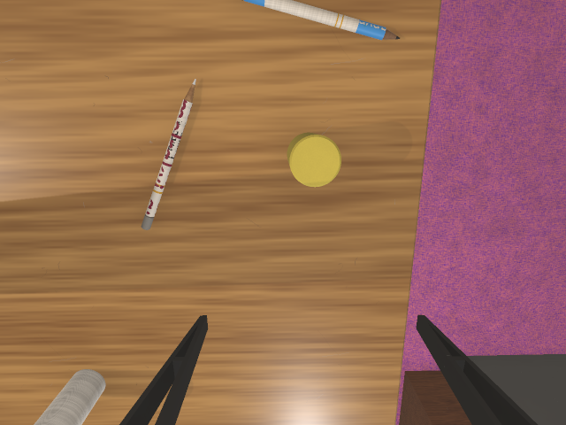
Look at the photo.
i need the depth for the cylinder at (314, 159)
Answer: 21.1 cm
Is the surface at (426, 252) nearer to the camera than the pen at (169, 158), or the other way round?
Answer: the pen at (169, 158)
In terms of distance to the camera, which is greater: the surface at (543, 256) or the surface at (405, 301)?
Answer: the surface at (543, 256)
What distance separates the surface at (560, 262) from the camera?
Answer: 118.1 cm
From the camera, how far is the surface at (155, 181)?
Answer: 26.7 cm
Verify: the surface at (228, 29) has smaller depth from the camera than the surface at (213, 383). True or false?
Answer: true
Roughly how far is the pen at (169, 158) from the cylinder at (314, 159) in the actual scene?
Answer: 11.9 cm
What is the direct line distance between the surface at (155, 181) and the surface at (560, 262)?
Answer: 145.7 cm
